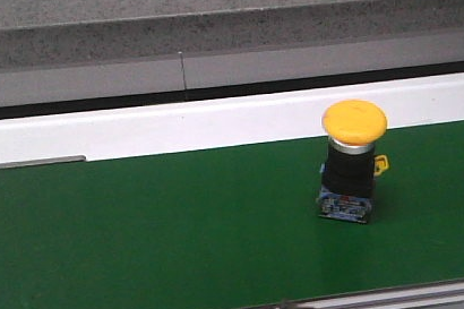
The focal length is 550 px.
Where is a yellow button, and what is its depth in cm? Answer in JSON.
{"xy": [352, 121], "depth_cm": 32.6}
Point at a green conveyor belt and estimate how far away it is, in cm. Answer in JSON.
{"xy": [103, 243], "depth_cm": 35.5}
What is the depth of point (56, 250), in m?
0.351
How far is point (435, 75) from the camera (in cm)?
61.8
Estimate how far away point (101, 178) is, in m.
0.397
